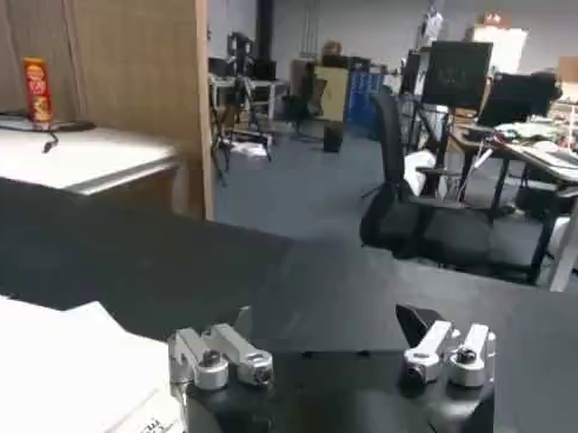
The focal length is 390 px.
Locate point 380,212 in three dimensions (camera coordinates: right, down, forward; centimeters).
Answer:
(39.0, -1.7, 161.3)

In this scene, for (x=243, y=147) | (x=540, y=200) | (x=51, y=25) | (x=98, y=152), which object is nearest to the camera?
(x=98, y=152)

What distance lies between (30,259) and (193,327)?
0.882 ft

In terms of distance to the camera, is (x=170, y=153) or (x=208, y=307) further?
(x=170, y=153)

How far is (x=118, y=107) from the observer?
4.983 feet

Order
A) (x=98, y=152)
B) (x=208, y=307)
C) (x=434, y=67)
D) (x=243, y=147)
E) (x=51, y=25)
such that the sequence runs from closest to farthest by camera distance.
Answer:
(x=208, y=307) → (x=98, y=152) → (x=51, y=25) → (x=434, y=67) → (x=243, y=147)

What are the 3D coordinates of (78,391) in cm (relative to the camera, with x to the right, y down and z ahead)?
(-16.9, 14.0, 31.2)

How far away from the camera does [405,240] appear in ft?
5.015

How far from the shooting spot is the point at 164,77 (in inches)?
56.44

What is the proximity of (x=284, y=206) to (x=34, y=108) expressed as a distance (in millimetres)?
2056

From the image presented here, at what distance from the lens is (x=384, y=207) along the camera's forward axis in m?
1.607

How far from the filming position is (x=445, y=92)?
2146 millimetres

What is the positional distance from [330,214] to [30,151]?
7.723ft

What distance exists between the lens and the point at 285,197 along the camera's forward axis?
350.1 centimetres

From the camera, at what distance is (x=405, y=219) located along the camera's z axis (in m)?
1.553

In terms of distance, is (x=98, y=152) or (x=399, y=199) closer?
(x=98, y=152)

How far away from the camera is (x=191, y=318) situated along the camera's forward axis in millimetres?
417

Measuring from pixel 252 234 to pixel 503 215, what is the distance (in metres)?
3.304

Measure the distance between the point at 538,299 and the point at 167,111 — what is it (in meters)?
1.346

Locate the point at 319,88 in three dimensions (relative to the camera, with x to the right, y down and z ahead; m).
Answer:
(0.532, -2.189, 6.597)

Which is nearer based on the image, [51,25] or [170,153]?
[170,153]

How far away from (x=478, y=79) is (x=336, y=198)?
5.768 feet

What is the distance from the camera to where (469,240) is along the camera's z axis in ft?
5.137
